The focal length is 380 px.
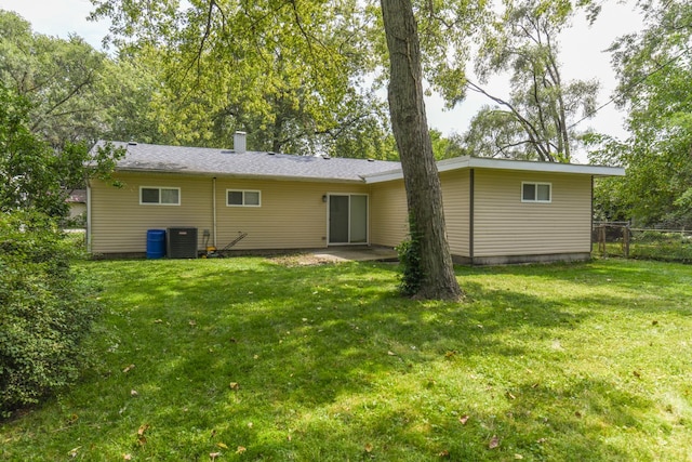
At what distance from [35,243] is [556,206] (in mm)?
10961

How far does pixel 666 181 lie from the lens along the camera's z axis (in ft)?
41.5

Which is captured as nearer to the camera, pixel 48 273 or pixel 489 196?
pixel 48 273

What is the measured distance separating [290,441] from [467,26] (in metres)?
11.7

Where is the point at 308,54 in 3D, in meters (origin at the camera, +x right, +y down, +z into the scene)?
(-0.94, -4.42, 9.65)

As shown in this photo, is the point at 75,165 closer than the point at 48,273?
No

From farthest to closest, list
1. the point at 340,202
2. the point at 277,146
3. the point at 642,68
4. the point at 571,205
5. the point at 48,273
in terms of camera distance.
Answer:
the point at 277,146, the point at 642,68, the point at 340,202, the point at 571,205, the point at 48,273

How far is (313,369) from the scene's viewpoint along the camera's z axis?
10.4ft

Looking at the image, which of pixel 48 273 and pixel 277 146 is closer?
pixel 48 273

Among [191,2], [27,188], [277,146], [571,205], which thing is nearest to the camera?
[27,188]

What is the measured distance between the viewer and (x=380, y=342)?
3834 mm

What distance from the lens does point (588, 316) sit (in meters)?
4.87

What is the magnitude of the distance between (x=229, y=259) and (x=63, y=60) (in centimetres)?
2082

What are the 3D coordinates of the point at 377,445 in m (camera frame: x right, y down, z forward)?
(0.18, 1.21, 2.17)

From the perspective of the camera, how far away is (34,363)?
7.87 ft

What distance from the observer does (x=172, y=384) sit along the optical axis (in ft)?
9.52

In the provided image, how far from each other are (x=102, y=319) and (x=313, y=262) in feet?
20.0

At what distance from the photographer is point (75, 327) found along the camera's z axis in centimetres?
291

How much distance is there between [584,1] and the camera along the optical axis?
8.59 m

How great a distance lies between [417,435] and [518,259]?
28.6ft

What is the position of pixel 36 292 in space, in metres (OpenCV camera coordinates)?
(-2.09, 0.42, 2.59)

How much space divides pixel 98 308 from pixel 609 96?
23387 mm

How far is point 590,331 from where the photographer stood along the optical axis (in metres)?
4.25
